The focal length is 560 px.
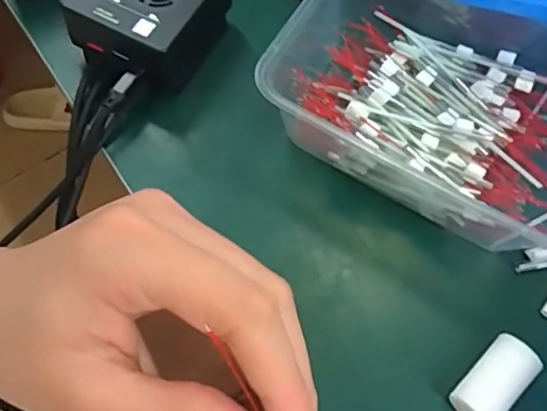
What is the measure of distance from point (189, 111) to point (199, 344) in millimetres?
199

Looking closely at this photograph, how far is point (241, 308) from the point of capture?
14.7 cm

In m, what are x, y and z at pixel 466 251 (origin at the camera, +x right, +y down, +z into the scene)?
(0.101, 0.022, 0.315)

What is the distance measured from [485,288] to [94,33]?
254 millimetres

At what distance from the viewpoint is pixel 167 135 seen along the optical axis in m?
0.33

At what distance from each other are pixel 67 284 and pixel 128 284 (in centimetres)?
1.9

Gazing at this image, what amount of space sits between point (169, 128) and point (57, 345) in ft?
0.65

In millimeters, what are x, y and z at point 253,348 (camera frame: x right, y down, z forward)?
(-6, 35, 147)

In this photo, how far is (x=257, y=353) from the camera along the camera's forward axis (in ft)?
0.48

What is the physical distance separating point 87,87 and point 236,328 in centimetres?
22.8

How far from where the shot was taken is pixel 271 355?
0.15 m

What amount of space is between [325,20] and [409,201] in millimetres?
113

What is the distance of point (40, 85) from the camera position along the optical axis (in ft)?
3.71

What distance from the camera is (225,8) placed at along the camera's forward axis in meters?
0.34

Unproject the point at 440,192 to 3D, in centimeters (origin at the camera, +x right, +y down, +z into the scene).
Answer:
(8.2, -0.8, 28.8)

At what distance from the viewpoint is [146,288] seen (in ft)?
0.48

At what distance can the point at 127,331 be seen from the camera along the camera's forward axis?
16.5 centimetres

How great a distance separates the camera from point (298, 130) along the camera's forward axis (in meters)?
0.33
